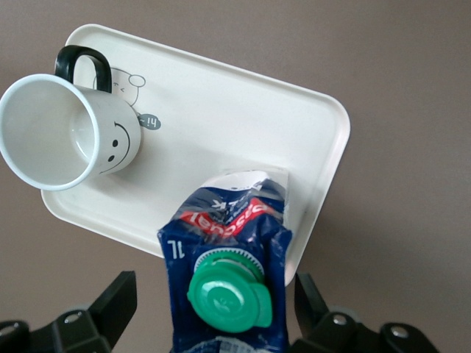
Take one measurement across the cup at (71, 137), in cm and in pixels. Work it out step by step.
True size: about 9.0 cm
Endpoints: (36, 74), (92, 176)
Size in pixels = sqrt((92 - 36)^2 + (176 - 74)^2) = 116 px
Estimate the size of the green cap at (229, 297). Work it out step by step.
True size: about 3.4 cm
Endpoints: (219, 248), (236, 332)
Size in pixels = sqrt((236 - 219)^2 + (332 - 248)^2) = 86 px
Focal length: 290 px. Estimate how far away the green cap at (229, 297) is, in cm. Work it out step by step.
Distance = focal length * true size / size in pixels = 290 * 3.4 / 86 = 11.5 cm
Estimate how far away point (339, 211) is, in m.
0.298
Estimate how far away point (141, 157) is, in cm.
31.7
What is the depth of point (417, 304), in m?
0.303
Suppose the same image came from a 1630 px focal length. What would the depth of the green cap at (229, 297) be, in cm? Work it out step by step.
Distance = focal length * true size / size in pixels = 1630 * 3.4 / 86 = 64.4 cm
